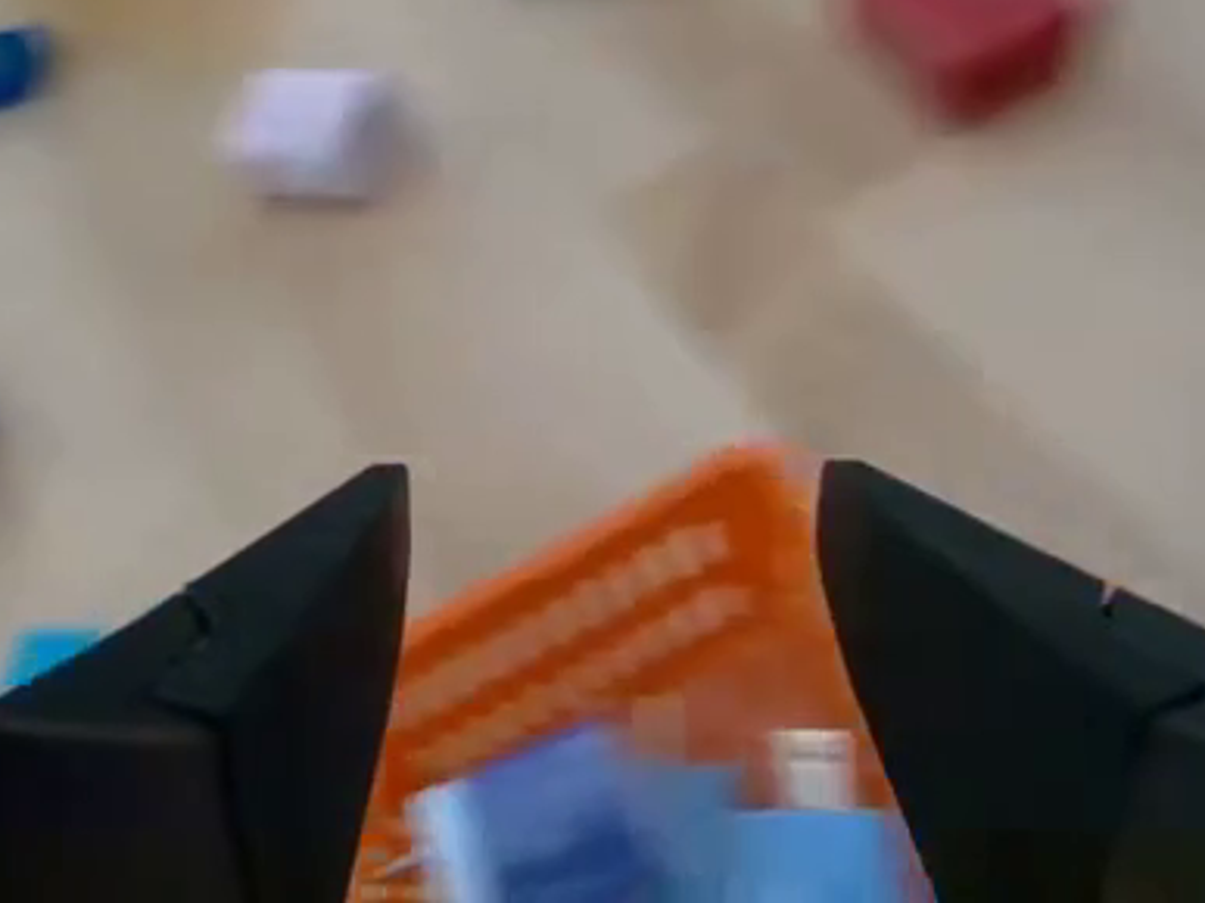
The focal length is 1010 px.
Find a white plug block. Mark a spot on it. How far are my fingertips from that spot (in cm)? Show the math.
Where the fingertips would meet: pixel (629, 508), depth ≈ 10.9 cm
White plug block: pixel (309, 135), depth ≈ 32.1 cm
Forward = object depth − fingertip depth = 32.1 − 10.9 = 21.2 cm
Right of the fingertips ≈ -8.1 cm
Down from the fingertips ≈ -8.2 cm
Distance = √(forward² + right² + down²) = √(21.2² + (-8.1)² + (-8.2)²) = 24.1 cm
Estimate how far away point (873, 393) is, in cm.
25.1
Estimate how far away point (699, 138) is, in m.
0.312
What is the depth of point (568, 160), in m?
0.321
